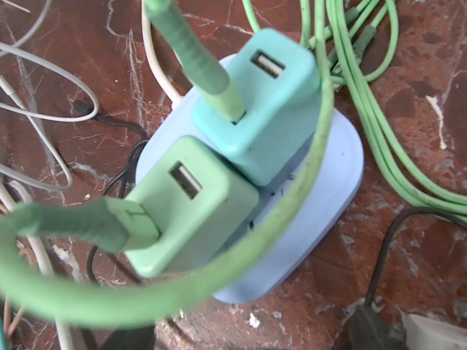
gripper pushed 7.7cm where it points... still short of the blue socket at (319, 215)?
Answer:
No.
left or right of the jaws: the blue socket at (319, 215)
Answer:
right
